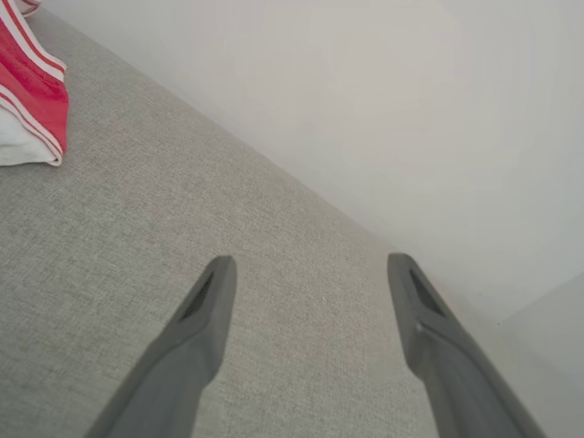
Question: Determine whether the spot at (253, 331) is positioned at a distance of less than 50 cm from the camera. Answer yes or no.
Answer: yes

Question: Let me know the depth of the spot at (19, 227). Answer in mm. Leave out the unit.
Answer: 208

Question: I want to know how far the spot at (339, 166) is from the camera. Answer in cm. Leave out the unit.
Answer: 58.6

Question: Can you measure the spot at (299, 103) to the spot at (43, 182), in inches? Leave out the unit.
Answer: 14.3

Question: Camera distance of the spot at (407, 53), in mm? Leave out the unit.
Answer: 480

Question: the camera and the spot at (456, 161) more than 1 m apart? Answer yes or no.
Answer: no

